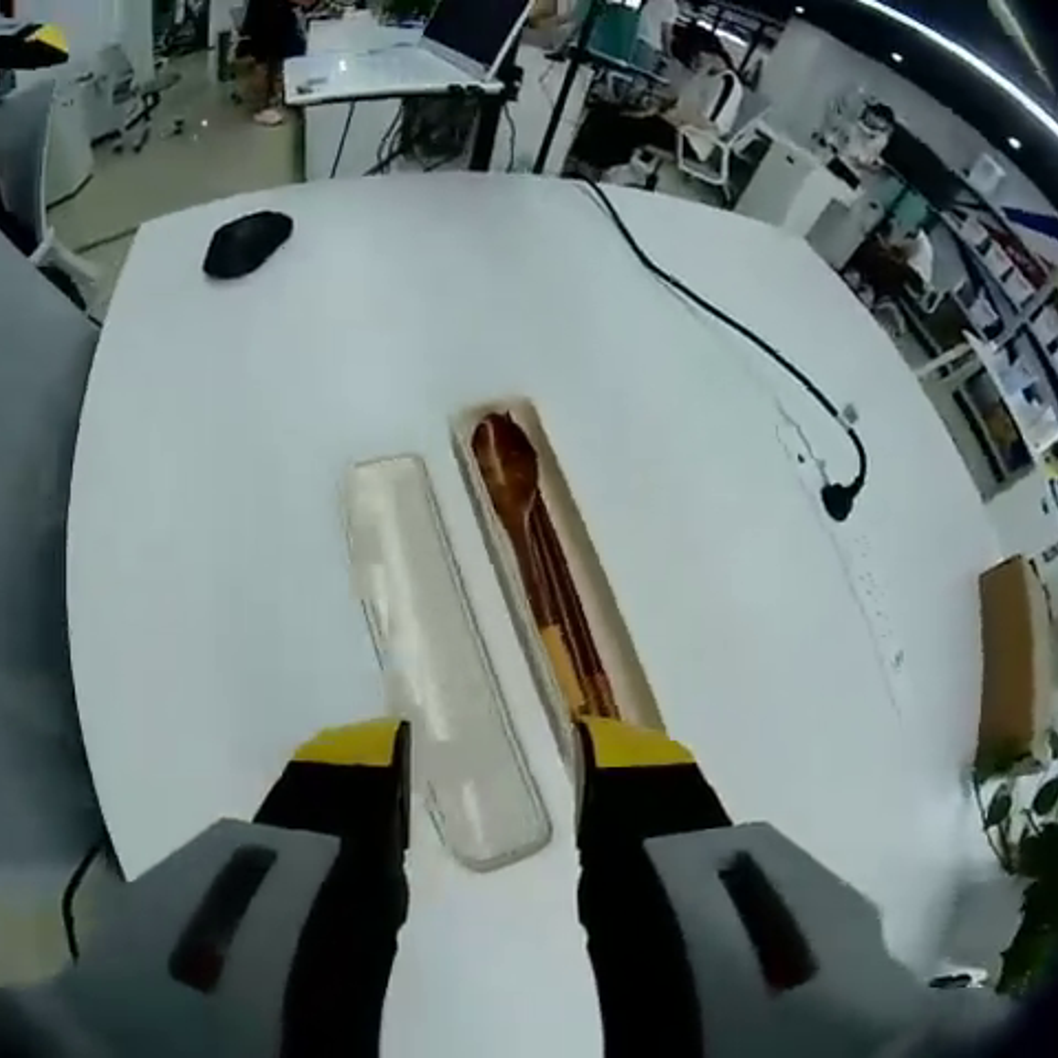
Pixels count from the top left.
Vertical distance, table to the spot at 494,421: 0.7 inches
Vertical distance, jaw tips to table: 4.4 inches
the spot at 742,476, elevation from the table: 0.0 inches
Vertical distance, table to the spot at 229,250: 0.9 inches
